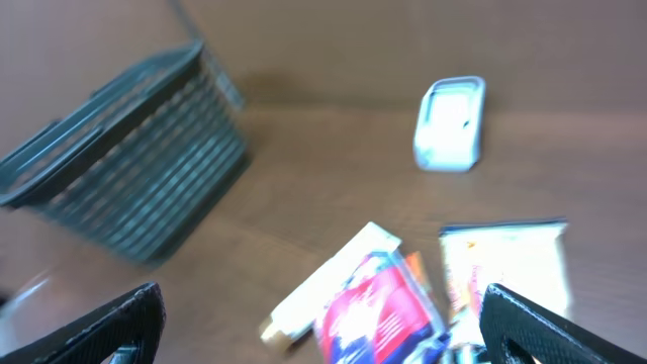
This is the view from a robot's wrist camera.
- measured depth of the tube: 0.44 m.
- lateral correction for the pouch: Right.
- the pouch forward separation from fingertips along the tool axis: 0.19 m.
